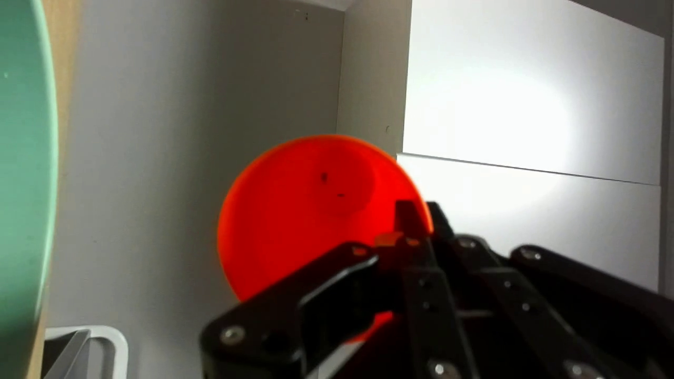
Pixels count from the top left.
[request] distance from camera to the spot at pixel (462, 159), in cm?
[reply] 63.0
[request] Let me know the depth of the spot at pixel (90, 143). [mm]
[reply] 645
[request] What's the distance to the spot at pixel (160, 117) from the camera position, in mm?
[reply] 683
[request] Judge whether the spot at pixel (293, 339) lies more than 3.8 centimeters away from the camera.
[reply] yep
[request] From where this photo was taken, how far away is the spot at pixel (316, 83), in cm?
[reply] 78.8
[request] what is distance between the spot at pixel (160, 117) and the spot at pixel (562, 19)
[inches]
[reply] 29.7
